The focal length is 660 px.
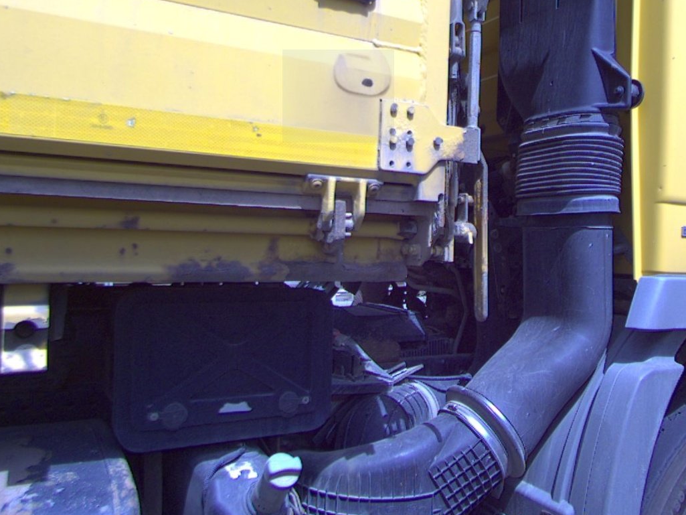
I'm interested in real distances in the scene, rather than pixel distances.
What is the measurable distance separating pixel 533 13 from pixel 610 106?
0.47 metres

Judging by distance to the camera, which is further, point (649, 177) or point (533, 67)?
point (533, 67)

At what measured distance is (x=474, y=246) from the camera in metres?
2.18

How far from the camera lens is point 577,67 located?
157 centimetres

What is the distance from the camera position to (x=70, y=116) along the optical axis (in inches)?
51.2

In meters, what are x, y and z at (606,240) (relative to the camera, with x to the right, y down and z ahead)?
(0.73, -0.05, 1.76)

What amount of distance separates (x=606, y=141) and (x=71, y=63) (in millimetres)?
1318

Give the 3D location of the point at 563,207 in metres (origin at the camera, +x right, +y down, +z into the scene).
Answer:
(0.54, -0.12, 1.57)

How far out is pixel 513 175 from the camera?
167 centimetres

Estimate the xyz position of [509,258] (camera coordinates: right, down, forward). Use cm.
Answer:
(47, 0, 181)

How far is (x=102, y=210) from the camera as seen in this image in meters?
1.22

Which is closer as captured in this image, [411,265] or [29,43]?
[29,43]

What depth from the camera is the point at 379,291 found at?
10.9 ft

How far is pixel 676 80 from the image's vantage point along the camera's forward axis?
1371 mm

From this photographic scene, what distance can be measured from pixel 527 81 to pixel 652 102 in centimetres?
37

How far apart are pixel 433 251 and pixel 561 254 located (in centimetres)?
108

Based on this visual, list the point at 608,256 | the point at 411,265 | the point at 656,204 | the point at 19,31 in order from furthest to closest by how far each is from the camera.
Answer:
the point at 411,265, the point at 608,256, the point at 656,204, the point at 19,31

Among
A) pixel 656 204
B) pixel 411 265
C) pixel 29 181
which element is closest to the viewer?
pixel 29 181

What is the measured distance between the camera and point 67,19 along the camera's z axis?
1285 millimetres

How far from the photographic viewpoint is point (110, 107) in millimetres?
1330

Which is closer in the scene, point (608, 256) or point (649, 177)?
point (649, 177)

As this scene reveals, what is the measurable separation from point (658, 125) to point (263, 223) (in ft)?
2.97

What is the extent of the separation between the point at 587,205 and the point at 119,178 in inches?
44.0
